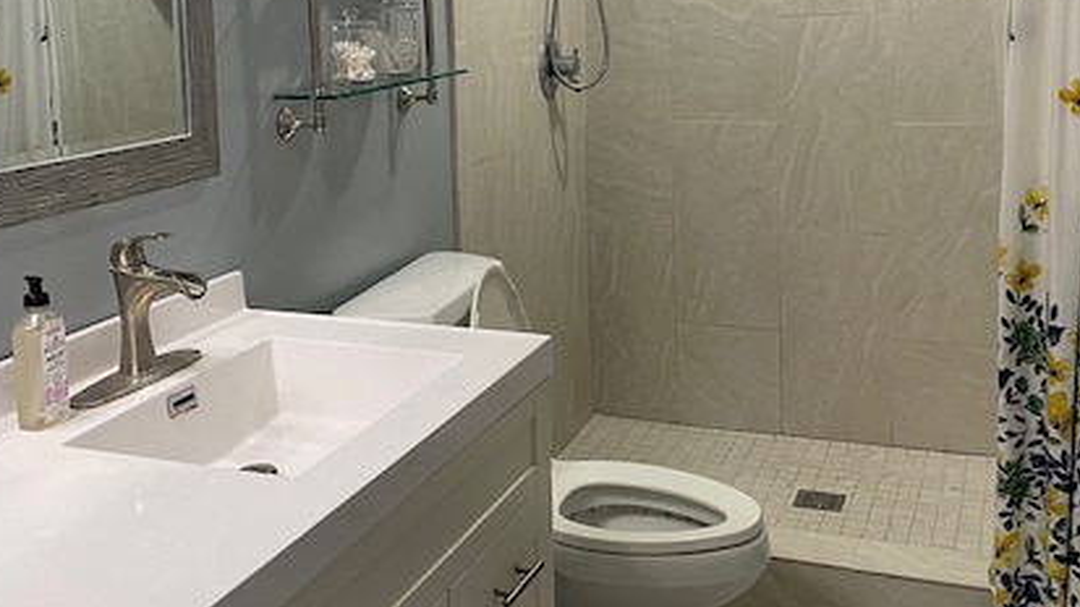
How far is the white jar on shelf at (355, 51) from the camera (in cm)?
235.2
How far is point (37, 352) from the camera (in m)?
1.590
